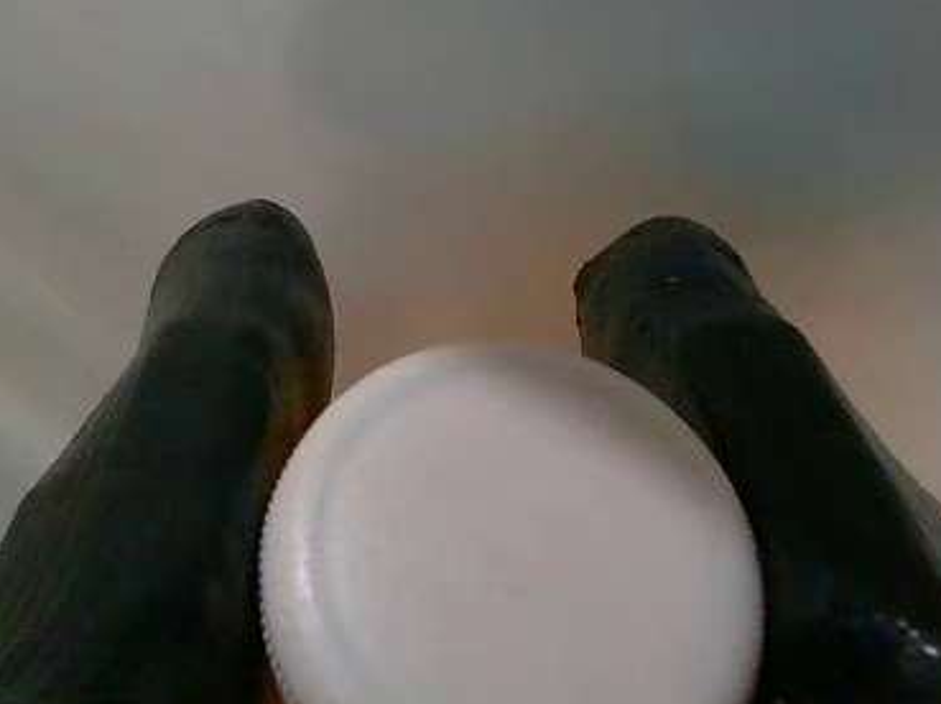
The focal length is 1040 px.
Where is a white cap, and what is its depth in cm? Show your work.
Location: (513, 585)
Opposite edges: (263, 598), (758, 598)
Span in the image = 758 − 263 = 495 px
True span ≈ 2.8 cm
Depth = focal length × true span ÷ span in the image = 1040 × 2.8 ÷ 495 = 5.9 cm
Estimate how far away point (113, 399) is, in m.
0.07
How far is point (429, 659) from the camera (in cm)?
5.7
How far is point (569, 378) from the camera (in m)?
0.07
